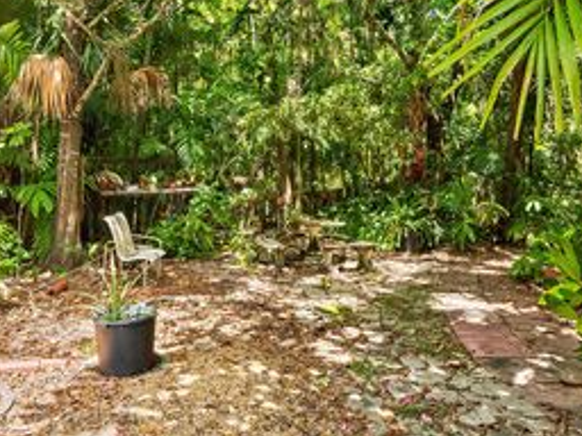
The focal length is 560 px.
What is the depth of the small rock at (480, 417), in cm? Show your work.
Edges: (459, 418), (497, 418)
True size ≈ 18.3 cm
Size in the image = 497 − 459 = 38 px
Depth = focal length × true size / size in the image = 560 × 18.3 / 38 = 269.7 cm
